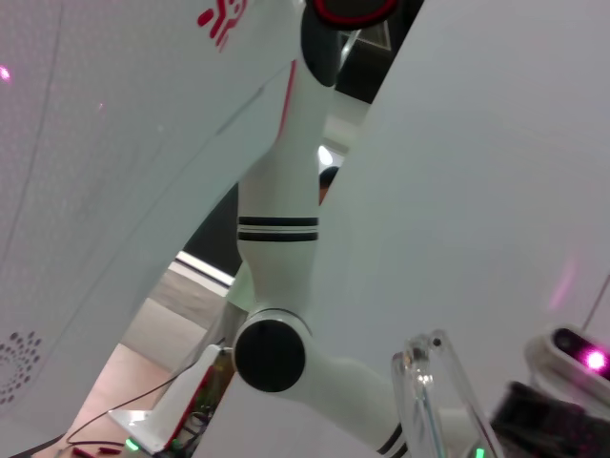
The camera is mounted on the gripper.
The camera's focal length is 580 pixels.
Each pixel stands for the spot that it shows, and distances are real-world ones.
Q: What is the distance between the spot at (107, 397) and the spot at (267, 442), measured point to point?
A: roughly 158.8 centimeters
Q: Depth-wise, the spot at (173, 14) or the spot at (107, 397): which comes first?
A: the spot at (173, 14)
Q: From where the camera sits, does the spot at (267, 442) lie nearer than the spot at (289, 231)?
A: no
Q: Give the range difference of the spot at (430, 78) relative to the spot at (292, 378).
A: roughly 34.7 centimeters
